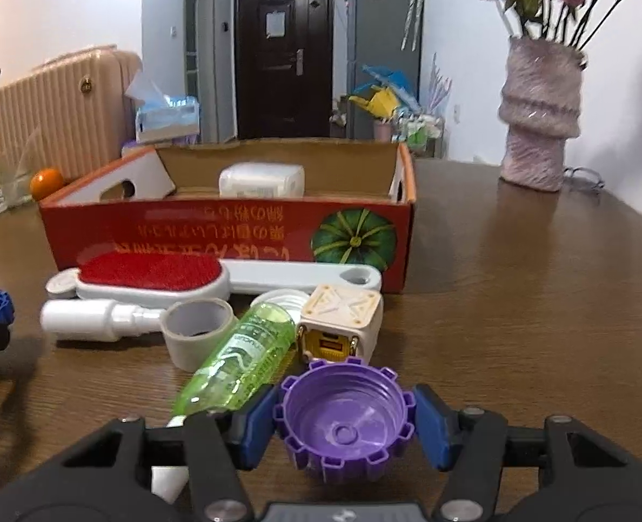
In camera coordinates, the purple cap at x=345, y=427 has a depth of 13 cm.
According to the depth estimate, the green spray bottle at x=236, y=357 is 18 cm from the camera.
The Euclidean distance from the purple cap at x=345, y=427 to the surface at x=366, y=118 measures 304 cm.
